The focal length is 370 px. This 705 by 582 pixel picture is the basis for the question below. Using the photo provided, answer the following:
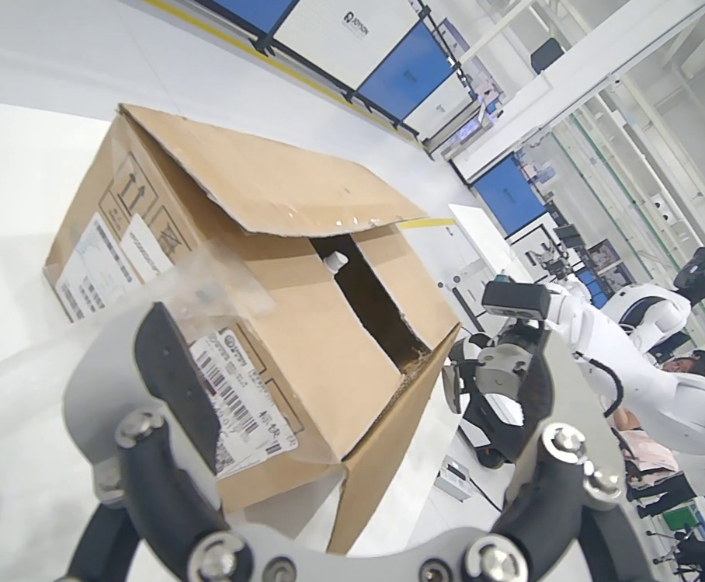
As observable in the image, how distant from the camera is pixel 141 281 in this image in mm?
230

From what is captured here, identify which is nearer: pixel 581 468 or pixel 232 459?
pixel 581 468

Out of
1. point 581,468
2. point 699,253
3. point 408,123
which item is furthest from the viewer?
point 408,123

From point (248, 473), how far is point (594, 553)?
0.650 feet

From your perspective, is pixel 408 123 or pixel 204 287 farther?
pixel 408 123

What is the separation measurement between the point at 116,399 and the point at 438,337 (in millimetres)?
327

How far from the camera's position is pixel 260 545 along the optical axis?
6.0 centimetres

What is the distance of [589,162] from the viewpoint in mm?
5662

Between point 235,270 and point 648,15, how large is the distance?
18.673 feet

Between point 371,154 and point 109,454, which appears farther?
point 371,154

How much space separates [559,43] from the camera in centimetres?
492.2

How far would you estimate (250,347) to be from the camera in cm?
20.0

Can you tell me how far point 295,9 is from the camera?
9.134 feet

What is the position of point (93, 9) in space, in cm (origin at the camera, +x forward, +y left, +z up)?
(167.5, 118.0, 127.9)

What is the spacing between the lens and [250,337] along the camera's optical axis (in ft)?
0.65

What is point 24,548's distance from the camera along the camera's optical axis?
195 millimetres

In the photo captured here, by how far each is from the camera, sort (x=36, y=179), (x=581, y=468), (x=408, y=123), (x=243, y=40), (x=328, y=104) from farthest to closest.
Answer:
(x=408, y=123) > (x=328, y=104) > (x=243, y=40) > (x=36, y=179) > (x=581, y=468)

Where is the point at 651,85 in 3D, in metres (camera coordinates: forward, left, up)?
(5.006, -4.156, 2.870)

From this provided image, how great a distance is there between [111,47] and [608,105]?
20.689ft

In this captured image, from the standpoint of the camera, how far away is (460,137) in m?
5.79

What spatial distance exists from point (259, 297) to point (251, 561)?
16.1cm

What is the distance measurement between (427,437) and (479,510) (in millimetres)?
1441

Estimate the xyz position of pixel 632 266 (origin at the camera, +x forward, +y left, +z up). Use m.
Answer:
(5.616, -4.336, 0.389)
